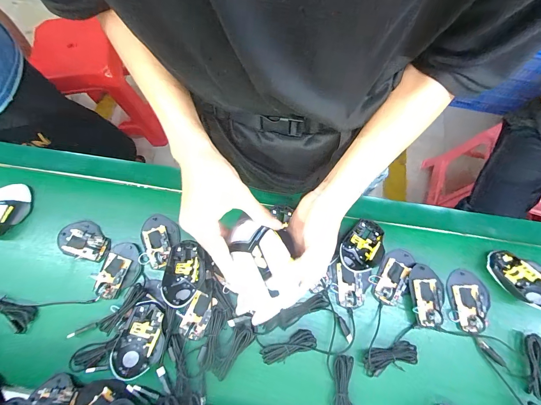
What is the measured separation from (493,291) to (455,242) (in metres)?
0.103

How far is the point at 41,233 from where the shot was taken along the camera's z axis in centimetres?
56.2

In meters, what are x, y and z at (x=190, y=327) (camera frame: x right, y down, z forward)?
(-0.139, 0.218, 0.478)

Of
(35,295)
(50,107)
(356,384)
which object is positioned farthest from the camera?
(50,107)

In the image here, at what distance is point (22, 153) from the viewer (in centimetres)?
65.2

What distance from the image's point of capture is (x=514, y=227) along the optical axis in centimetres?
55.8

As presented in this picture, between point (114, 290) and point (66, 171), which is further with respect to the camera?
point (66, 171)

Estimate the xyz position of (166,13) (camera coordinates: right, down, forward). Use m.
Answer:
(-0.083, -0.151, 0.218)

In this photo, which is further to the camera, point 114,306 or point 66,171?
point 66,171

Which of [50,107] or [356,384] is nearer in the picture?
[356,384]

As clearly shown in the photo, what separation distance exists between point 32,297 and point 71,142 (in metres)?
0.549

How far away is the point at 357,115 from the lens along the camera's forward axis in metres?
0.328

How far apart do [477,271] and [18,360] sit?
0.856 metres

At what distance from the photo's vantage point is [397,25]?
22.4 centimetres

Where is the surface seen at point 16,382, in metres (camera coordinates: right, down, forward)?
(-0.437, 0.309, 0.471)

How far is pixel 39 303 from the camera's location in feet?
1.703

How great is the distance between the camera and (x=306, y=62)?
237mm

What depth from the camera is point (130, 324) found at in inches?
18.77

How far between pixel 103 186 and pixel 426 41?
64.3cm

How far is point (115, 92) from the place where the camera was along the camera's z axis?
1.115 meters

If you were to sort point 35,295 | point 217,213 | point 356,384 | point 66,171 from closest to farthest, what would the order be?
point 217,213 → point 356,384 → point 35,295 → point 66,171

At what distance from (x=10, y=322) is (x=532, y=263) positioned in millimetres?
965

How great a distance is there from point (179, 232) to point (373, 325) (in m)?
0.415
